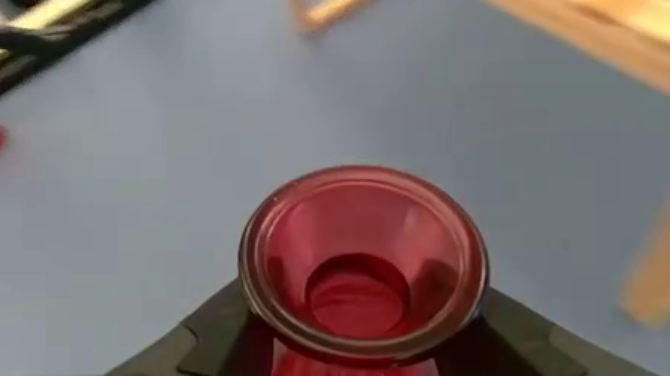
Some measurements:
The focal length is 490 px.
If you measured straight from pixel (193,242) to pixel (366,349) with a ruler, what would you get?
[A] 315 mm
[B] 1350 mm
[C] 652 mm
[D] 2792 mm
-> A
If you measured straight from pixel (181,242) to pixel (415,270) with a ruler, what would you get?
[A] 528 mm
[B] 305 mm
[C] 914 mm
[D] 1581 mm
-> B
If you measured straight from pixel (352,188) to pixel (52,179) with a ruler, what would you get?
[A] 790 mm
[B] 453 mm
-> B
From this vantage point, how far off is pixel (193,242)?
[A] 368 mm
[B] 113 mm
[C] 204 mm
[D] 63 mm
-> A
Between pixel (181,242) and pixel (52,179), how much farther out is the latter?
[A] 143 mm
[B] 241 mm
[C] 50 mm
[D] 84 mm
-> D
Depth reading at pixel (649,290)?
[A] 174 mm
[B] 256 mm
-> B
